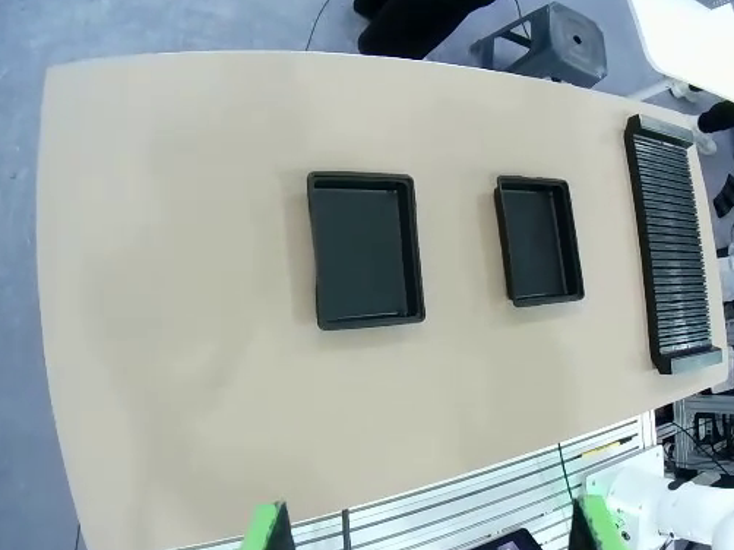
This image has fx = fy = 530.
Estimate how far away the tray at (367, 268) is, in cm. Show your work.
Actual size ≈ 13.3 cm
Edge pixels: (314, 252), (418, 243)
Size in pixels = √((418 - 314)² + (252 - 243)²) = 104 px
Distance from the camera = focal length · actual size / size in pixels = 530 · 13.3 / 104 = 67.8 cm
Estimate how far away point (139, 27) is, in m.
1.210
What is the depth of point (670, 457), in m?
2.130
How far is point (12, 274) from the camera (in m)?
1.084
